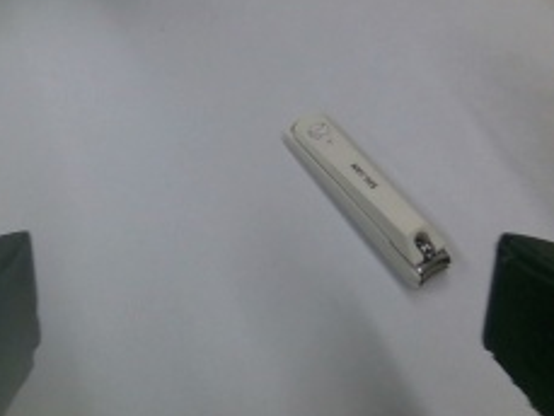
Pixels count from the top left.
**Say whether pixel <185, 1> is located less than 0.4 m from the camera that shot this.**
Yes

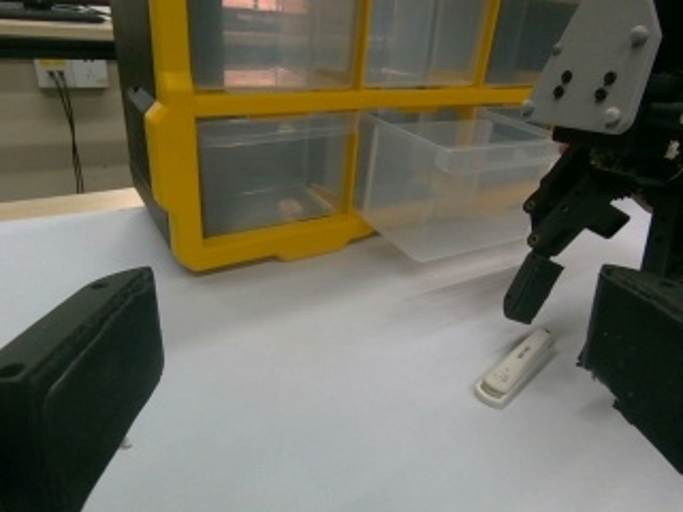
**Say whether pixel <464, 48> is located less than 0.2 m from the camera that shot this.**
No

